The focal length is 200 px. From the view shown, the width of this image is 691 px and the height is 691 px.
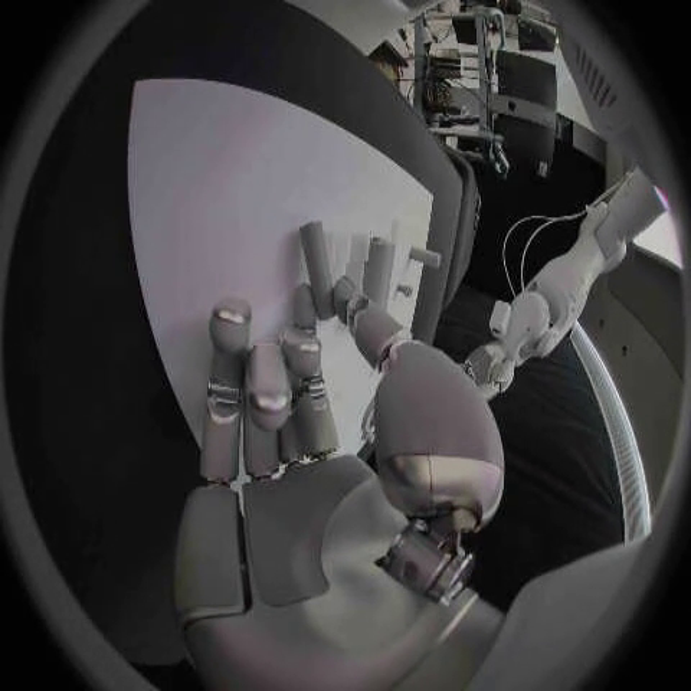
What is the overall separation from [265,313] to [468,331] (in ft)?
6.35

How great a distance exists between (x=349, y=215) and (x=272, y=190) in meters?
0.07

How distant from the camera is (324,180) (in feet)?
0.40

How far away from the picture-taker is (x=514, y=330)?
0.28m

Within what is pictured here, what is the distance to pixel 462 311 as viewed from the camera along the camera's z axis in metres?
1.81

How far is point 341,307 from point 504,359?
0.37 meters

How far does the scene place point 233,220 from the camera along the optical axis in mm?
87

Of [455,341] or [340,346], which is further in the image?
[455,341]

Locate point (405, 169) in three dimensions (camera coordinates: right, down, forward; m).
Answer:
(0.080, -0.176, 0.197)

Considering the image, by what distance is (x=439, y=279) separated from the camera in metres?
0.53

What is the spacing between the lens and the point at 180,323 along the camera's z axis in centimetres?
8.1

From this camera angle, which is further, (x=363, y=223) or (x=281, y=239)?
(x=363, y=223)

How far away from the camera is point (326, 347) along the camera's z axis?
18.2cm

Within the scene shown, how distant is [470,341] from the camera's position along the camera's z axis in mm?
1506

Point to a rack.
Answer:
(504, 74)

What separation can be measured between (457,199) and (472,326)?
5.004ft

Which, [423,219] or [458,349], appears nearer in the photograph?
[423,219]

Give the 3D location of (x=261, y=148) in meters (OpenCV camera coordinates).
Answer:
(-0.044, -0.088, 0.081)
